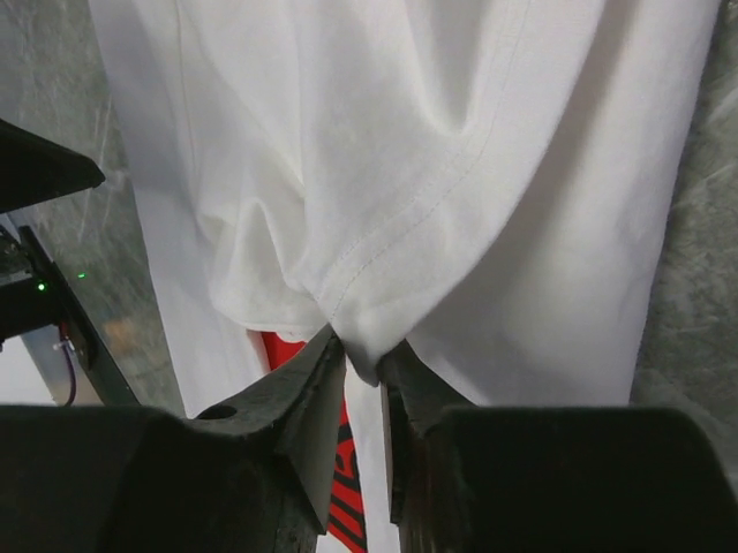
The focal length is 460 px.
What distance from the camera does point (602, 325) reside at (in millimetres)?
109

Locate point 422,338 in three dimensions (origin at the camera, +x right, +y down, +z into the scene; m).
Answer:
(0.015, 0.021, 0.148)

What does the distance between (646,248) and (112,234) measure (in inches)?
14.91

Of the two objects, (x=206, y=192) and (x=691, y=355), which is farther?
(x=206, y=192)

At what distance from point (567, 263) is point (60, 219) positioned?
51.3 centimetres

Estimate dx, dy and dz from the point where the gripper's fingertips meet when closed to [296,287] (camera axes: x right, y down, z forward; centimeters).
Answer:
(-2.3, -1.4, 0.7)

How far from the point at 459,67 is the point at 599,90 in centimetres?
3.4

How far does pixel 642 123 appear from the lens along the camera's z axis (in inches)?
3.54

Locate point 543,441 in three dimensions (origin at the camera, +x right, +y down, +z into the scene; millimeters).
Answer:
(12, 12, 32)

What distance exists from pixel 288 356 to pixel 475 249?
0.134 meters

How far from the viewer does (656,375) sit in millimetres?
112

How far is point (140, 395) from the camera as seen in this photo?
459mm

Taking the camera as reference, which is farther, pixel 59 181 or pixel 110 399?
pixel 110 399

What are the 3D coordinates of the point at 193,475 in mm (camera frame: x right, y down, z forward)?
(-16, 17, 39)

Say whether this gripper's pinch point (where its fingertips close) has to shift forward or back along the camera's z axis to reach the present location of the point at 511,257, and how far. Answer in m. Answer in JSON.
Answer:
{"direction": "back", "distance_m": 0.030}

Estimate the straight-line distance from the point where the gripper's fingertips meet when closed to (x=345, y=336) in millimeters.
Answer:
17

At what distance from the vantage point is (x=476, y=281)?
0.128 metres

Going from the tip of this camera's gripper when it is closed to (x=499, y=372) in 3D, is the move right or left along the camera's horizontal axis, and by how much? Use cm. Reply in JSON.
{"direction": "right", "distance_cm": 4.1}

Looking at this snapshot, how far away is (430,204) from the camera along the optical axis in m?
0.122

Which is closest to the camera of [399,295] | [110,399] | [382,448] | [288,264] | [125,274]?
[399,295]

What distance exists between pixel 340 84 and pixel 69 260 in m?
0.485

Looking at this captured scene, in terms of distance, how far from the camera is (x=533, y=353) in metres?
0.124

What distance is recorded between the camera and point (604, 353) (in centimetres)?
11.1

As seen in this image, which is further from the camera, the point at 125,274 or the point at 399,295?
the point at 125,274

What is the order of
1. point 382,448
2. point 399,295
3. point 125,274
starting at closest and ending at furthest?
point 399,295 < point 382,448 < point 125,274

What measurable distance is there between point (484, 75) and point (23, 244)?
25.83 inches

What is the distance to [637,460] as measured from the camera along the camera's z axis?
0.102 ft
